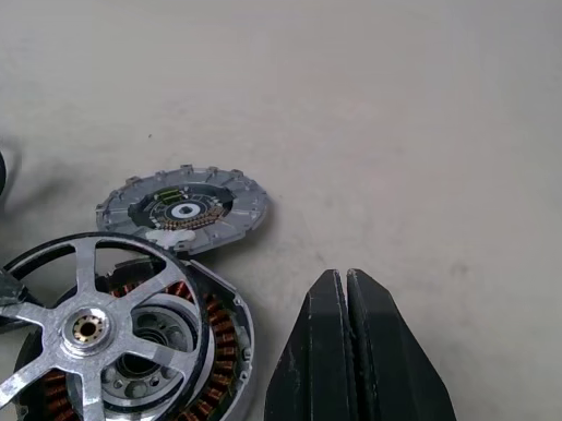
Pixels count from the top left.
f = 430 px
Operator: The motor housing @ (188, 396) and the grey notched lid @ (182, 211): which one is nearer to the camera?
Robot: The motor housing.
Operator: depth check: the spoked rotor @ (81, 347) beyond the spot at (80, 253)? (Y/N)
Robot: N
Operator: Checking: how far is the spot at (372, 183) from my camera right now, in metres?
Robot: Depth: 0.218 metres.
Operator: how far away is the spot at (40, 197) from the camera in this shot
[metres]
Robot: 0.212 metres.
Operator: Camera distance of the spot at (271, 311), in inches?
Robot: It's 6.6 inches away.
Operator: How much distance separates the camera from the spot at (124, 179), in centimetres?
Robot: Estimated at 22.0 centimetres.
